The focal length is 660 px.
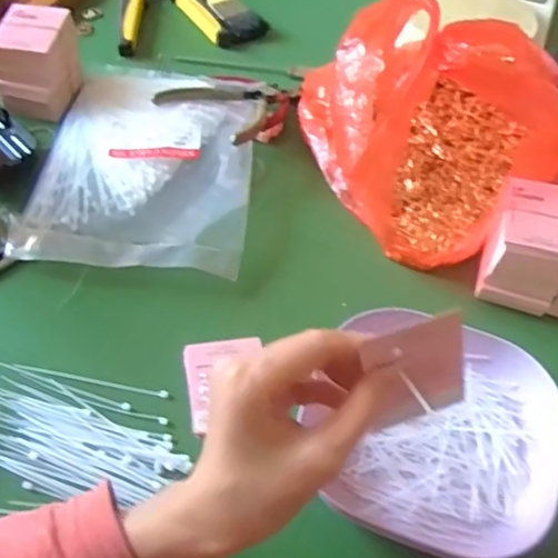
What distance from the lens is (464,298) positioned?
47.8 centimetres

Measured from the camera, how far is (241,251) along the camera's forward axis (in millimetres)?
470

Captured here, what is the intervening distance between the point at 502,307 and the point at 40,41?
1.357 ft

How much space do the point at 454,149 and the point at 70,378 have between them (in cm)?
35.7

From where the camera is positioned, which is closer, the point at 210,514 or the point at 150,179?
the point at 210,514

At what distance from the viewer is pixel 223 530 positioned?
0.28 meters

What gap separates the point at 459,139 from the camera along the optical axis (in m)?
0.56

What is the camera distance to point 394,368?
0.30m

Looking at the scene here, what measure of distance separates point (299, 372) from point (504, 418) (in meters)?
0.18

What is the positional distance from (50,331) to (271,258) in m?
0.16

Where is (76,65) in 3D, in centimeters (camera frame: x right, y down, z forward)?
(-17.7, -18.7, 58.3)

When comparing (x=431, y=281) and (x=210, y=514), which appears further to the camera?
(x=431, y=281)

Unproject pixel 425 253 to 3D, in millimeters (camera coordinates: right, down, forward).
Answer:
(107, -18, 484)

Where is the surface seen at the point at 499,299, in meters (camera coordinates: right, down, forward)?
(0.155, 0.014, 0.464)

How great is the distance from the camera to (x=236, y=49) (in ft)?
2.15

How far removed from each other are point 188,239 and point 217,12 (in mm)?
315

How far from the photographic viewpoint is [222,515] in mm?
279

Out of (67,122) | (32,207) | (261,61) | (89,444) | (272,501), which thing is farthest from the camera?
(261,61)

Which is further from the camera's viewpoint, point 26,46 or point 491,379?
point 26,46

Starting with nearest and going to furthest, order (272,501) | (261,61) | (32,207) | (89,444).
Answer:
1. (272,501)
2. (89,444)
3. (32,207)
4. (261,61)

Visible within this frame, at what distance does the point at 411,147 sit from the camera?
556 mm

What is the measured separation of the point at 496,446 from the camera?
39.3 cm

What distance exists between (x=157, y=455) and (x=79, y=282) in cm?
14.1
